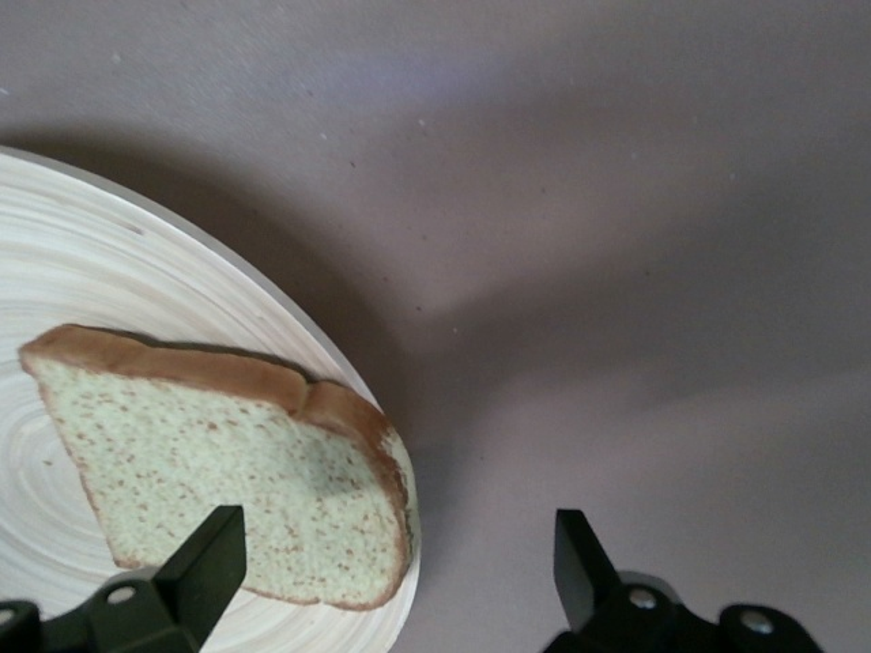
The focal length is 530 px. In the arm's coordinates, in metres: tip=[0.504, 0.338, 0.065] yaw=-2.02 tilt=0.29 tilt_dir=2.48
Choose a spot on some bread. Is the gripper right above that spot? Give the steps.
Bread: at (173, 431)
Where the gripper would land: (407, 497)
Offset right in the picture ~ -0.083 m
Offset up in the picture ~ 0.014 m
Picture right, in the arm's axes = (cos(yaw), sin(yaw)) = (cos(-2.02), sin(-2.02)) = (-0.434, -0.901)
Picture up, in the arm's axes = (-sin(yaw), cos(yaw)) = (0.901, -0.434)
Move = offset right * picture right + offset up * picture up = -0.083 * (-0.434, -0.901) + 0.014 * (0.901, -0.434) = (0.049, 0.069) m
Goal = tip + move = (0.504, 0.338) + (0.049, 0.069) = (0.553, 0.407) m
Length of the move = sqrt(0.049**2 + 0.069**2) = 0.085 m
Lined up (within 0.02 m)? 0.085 >= 0.02, so no
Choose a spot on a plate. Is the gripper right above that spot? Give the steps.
Plate: at (95, 255)
Where the gripper would land: (407, 497)
Offset right in the picture ~ -0.103 m
Offset up in the picture ~ 0.075 m
Picture right, in the arm's axes = (cos(yaw), sin(yaw)) = (cos(-2.02), sin(-2.02)) = (-0.434, -0.901)
Picture up, in the arm's axes = (-sin(yaw), cos(yaw)) = (0.901, -0.434)
Move = offset right * picture right + offset up * picture up = -0.103 * (-0.434, -0.901) + 0.075 * (0.901, -0.434) = (0.112, 0.060) m
Goal = tip + move = (0.504, 0.338) + (0.112, 0.060) = (0.616, 0.398) m
Length of the move = sqrt(0.112**2 + 0.060**2) = 0.127 m
Lined up (within 0.02 m)? 0.127 >= 0.02, so no
